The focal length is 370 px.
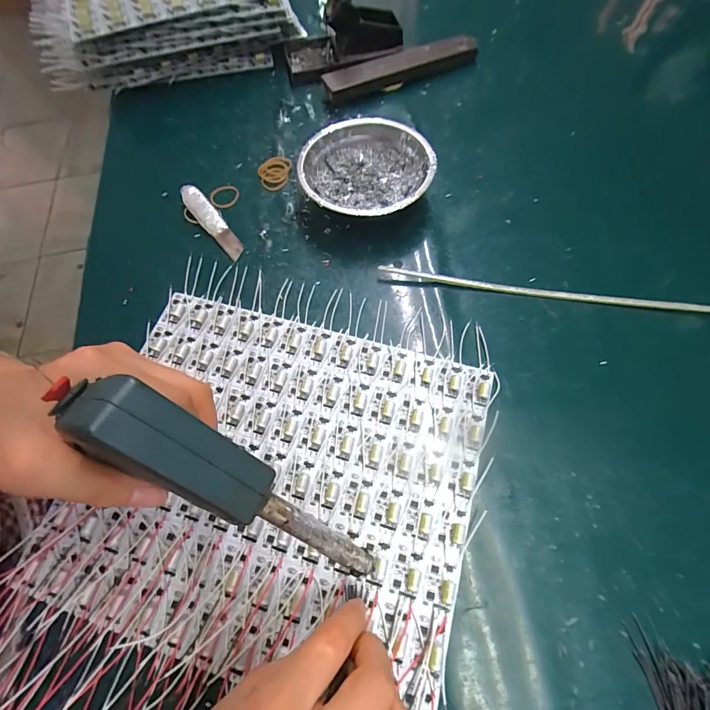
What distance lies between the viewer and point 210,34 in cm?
43.3

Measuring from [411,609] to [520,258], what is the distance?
0.293 m

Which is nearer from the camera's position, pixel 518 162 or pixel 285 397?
pixel 285 397

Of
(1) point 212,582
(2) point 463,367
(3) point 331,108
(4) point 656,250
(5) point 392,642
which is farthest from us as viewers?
(3) point 331,108

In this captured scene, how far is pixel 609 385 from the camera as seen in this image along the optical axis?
0.931 feet

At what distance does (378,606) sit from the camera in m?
0.236

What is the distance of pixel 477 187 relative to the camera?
1.217ft

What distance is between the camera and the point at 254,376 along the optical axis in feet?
0.981

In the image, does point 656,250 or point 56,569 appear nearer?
point 56,569

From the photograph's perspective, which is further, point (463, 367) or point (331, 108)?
point (331, 108)

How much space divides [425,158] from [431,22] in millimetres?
663

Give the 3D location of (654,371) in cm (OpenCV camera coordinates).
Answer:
(23.3, 1.3, 28.4)

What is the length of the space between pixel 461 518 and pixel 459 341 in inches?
5.37

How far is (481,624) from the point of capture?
0.231m

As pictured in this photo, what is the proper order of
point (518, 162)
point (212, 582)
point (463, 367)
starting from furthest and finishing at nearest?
point (518, 162), point (463, 367), point (212, 582)

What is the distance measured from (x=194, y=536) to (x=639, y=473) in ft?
1.036

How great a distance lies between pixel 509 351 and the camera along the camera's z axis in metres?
0.301

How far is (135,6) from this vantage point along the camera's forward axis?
52.3 cm

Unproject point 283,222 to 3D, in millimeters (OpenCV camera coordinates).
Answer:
(-73, -135, 374)

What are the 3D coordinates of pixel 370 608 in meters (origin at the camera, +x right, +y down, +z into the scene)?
(0.010, 0.162, 0.234)

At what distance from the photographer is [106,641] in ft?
0.767

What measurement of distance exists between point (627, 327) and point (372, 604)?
28.7cm

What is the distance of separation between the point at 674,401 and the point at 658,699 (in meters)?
0.187
